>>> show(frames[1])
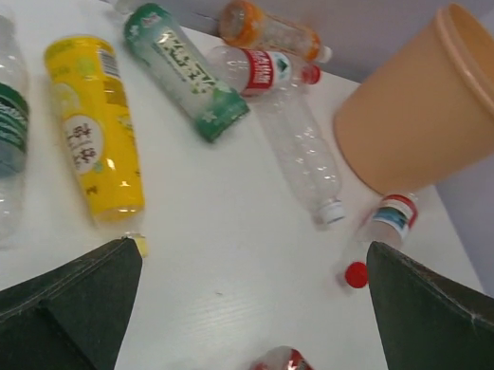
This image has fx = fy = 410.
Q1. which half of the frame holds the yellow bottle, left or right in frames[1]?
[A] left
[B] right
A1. [A]

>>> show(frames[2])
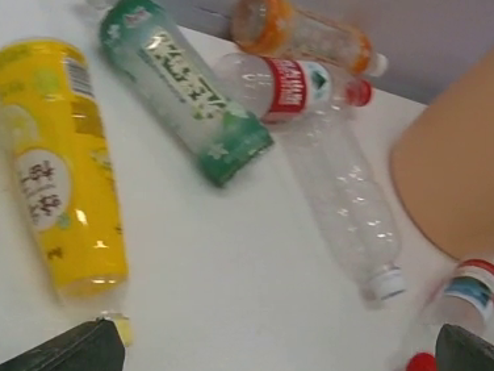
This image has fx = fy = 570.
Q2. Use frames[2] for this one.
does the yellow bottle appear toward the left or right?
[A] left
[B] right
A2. [A]

